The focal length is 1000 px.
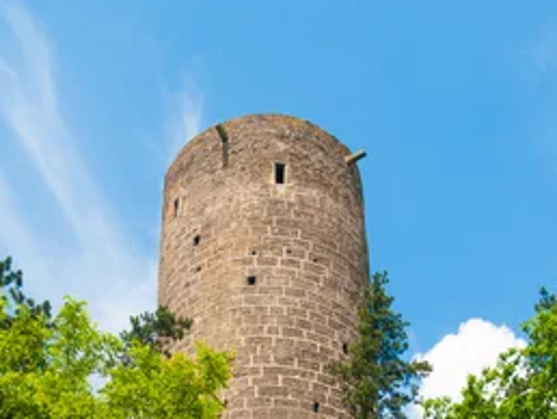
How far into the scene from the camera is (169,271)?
2522 cm

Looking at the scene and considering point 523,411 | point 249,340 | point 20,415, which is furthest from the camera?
point 249,340

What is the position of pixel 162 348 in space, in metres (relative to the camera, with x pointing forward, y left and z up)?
(23.26, 2.69, -3.26)

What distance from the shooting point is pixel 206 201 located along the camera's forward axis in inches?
997

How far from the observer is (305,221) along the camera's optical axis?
24.8 metres

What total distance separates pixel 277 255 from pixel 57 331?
11.8 metres

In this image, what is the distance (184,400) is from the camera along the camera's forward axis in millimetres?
11110

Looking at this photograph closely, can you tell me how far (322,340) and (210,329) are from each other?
260 cm

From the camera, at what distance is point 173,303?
24411 mm

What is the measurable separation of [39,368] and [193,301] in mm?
11295

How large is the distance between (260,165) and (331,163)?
2096 mm

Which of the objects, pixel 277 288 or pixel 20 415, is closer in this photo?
pixel 20 415

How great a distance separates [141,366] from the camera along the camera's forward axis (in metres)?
11.5

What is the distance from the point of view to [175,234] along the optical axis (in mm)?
25588

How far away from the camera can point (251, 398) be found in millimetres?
21935

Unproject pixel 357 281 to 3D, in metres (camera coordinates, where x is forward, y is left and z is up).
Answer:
(25.16, -1.92, -1.80)

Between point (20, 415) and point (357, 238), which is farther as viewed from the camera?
point (357, 238)

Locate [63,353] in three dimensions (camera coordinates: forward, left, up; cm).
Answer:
(1219, 266, -178)

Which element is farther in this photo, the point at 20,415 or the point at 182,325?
the point at 182,325

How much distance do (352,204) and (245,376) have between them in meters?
6.29

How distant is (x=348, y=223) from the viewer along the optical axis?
25.8 metres

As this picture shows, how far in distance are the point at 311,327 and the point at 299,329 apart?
14.6 inches

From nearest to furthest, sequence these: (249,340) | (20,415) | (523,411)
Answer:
1. (20,415)
2. (523,411)
3. (249,340)
